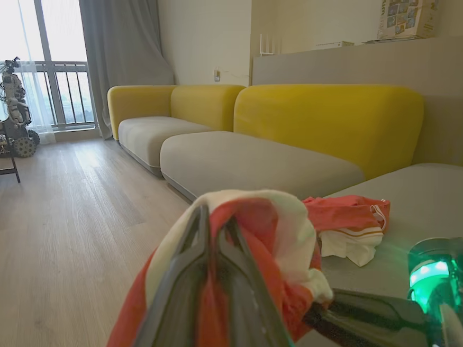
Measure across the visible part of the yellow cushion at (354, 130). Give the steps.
Actual span ≈ 113.9 cm
Opposite edges: (234, 129), (419, 132)
Span in pixels = √((419 - 234)² + (132 - 129)²) = 185 px
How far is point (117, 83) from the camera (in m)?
3.423
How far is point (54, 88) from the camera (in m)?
3.355
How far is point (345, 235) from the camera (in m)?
0.477
